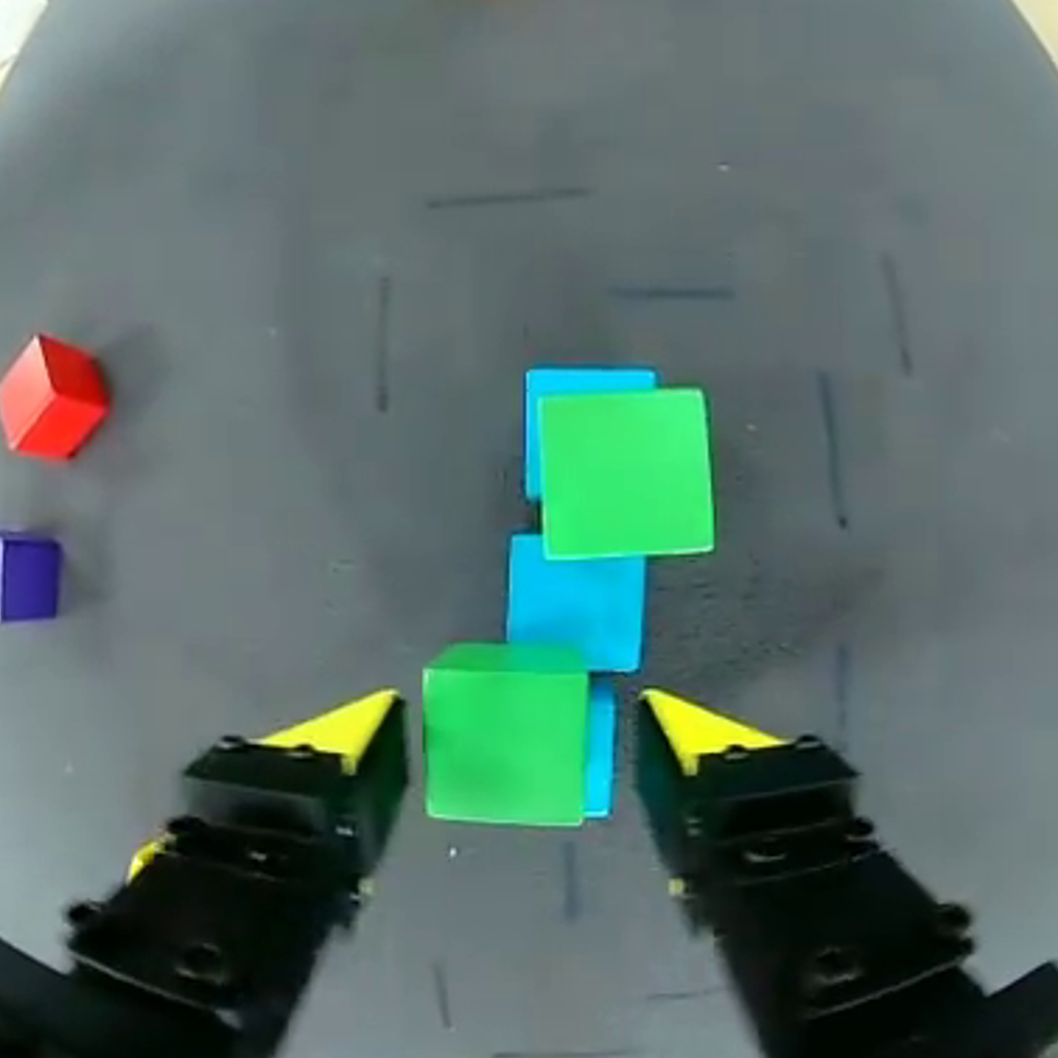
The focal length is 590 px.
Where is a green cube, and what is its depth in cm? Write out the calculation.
Pixel: (625, 452)
Endpoints: (544, 478), (709, 469)
Apparent size = √((709 - 544)² + (478 - 469)²) = 165 px
Physical size ≈ 2.9 cm
Depth = focal length × physical size / apparent size = 590 × 2.9 / 165 = 10.4 cm
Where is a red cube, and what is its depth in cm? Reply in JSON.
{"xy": [54, 387], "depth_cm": 14.3}
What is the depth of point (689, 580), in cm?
15.6
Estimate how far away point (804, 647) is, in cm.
15.2
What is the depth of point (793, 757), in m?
0.077
